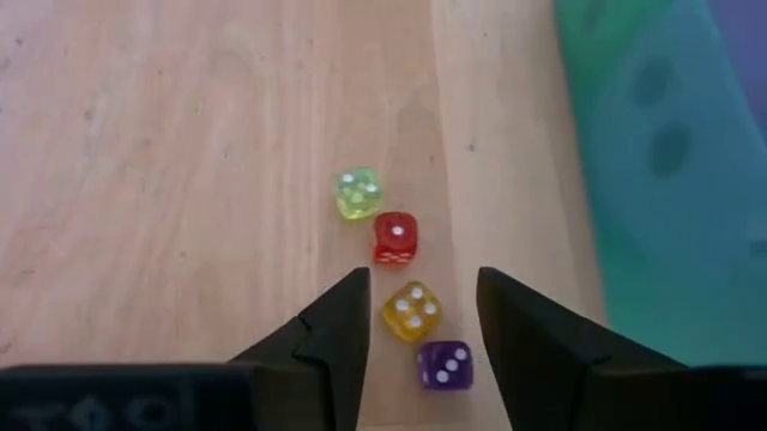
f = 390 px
From the end effector fingertips to the green die at (357, 183) it is four centimetres.
As shown by the wrist cam, the gripper reaches the small purple die at (446, 370) in aim by moving down.
Aligning the fingers with the yellow die at (411, 311), as seen in the wrist camera, takes a vertical move of one centimetre down.
